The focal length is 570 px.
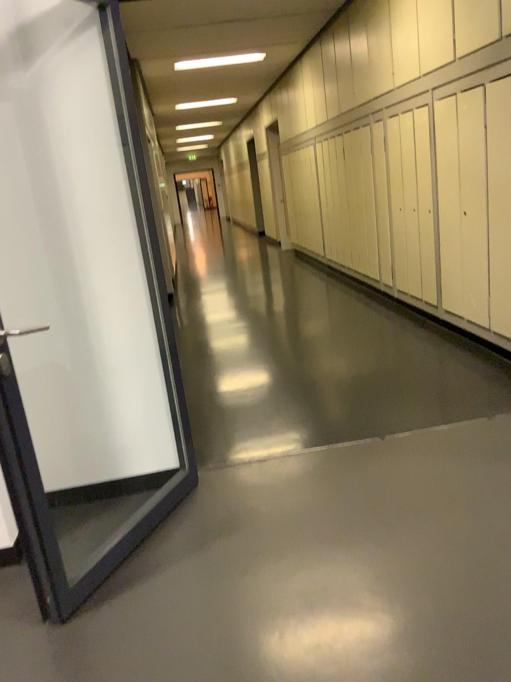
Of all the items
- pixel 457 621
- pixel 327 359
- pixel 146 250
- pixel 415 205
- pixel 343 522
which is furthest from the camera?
pixel 415 205

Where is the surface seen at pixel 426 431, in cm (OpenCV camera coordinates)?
(92, 53, 304)

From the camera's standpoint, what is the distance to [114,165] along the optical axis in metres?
2.42

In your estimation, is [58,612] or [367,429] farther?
[367,429]

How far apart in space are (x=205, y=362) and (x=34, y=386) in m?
2.23

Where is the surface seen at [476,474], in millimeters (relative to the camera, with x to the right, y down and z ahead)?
(1011, 640, 2574)

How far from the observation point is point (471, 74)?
3652 millimetres

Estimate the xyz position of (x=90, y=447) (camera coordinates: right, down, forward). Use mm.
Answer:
(-787, 547, 2717)

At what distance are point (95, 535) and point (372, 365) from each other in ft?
7.98

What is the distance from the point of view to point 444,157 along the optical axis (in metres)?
4.13

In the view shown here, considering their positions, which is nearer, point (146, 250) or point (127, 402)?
point (146, 250)

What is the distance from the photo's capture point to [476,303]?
4016mm

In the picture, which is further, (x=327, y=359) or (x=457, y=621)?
(x=327, y=359)

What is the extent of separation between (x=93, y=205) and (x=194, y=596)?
1.63m

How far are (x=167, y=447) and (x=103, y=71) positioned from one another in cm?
170

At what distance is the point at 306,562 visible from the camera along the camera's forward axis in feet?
6.98

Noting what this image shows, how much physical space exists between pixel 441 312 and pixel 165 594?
335 cm

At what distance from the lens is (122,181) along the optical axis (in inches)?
95.3

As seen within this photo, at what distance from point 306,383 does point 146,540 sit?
187cm

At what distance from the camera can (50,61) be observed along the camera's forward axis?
90.4 inches

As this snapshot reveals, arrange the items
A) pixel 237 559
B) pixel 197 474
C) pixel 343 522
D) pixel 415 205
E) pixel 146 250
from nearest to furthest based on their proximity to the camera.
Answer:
pixel 237 559 < pixel 343 522 < pixel 146 250 < pixel 197 474 < pixel 415 205

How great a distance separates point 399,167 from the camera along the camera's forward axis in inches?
191

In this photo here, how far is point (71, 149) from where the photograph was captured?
7.84ft
